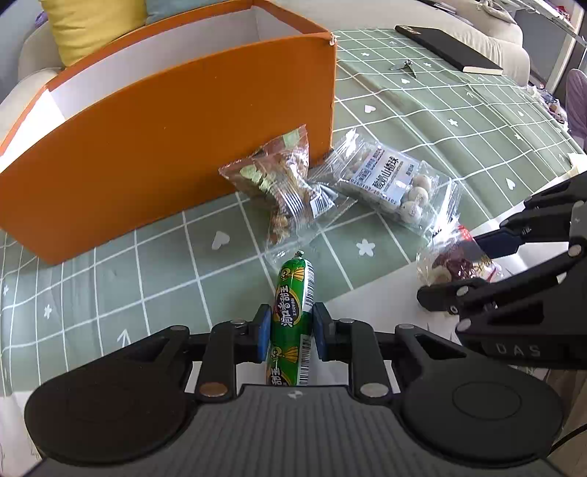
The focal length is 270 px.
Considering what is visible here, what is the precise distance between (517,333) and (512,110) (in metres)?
0.41

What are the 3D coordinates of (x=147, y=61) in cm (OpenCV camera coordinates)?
(-17.9, -22.3, 23.9)

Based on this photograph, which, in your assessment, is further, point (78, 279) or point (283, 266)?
point (78, 279)

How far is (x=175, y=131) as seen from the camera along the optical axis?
144mm

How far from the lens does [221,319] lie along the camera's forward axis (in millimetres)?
166

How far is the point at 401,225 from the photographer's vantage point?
0.630 feet

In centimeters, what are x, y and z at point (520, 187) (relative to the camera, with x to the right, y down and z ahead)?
(23.5, -6.1, 20.9)

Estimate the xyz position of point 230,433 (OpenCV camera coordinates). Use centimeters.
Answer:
(-1.3, 3.8, 4.5)

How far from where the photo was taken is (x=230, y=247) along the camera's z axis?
190mm

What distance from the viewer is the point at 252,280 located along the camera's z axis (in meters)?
0.18

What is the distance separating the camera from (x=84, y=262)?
18.9 cm

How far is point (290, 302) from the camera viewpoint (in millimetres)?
142

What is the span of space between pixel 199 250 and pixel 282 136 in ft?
0.33

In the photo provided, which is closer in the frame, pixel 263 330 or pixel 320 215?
pixel 263 330

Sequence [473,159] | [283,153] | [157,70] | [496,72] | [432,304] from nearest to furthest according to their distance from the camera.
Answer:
1. [432,304]
2. [283,153]
3. [473,159]
4. [157,70]
5. [496,72]

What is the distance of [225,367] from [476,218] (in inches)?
8.53

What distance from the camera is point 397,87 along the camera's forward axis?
11.20 inches

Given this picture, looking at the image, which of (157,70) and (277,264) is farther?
(157,70)

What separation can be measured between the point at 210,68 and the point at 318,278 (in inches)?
5.63

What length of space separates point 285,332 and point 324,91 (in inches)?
5.87

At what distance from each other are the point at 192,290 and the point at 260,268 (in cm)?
5.0

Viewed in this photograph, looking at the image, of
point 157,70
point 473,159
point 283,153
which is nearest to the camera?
point 283,153

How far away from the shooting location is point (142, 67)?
242 millimetres
